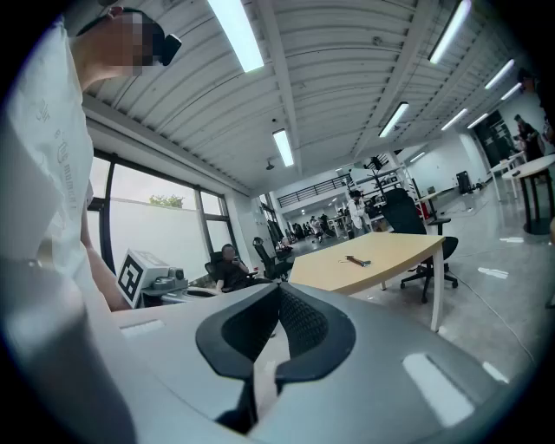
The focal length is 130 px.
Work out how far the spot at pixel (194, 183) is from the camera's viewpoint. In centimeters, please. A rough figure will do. I'd estimate 253 centimeters.
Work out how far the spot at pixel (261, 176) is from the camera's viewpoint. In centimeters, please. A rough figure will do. I'd estimate 397 centimeters.
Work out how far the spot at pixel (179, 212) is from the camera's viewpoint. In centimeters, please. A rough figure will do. I'd estimate 206 centimeters.
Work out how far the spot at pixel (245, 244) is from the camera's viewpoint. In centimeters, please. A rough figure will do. I'd estimate 331 centimeters.
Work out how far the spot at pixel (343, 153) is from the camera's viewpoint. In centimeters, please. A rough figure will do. I'd estimate 383 centimeters.
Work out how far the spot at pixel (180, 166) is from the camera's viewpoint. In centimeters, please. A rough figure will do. I'd estimate 190 centimeters.
